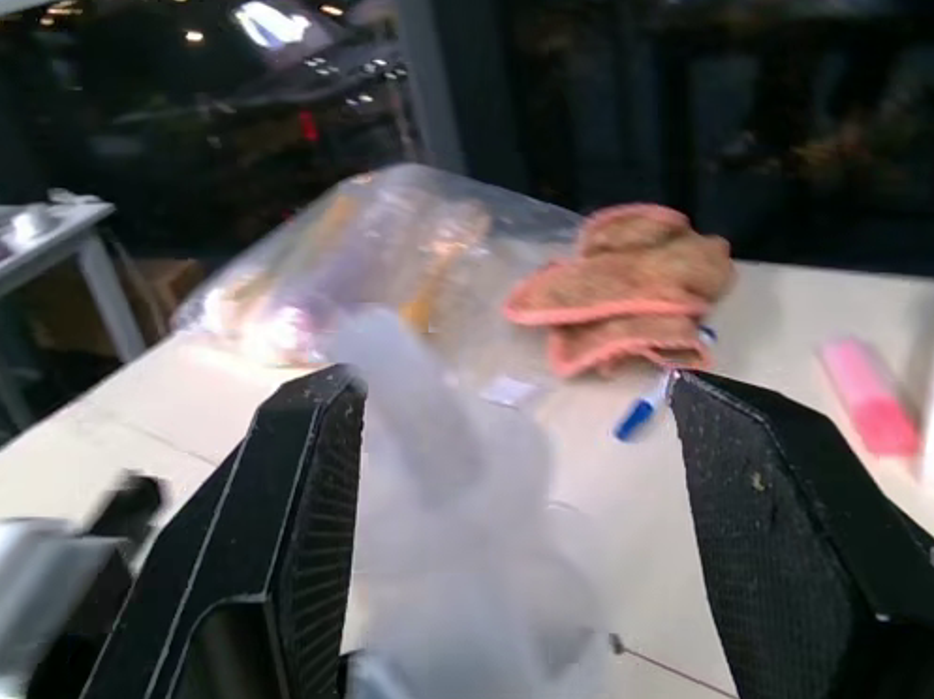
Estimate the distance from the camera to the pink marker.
445 mm
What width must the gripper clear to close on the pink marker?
35 mm
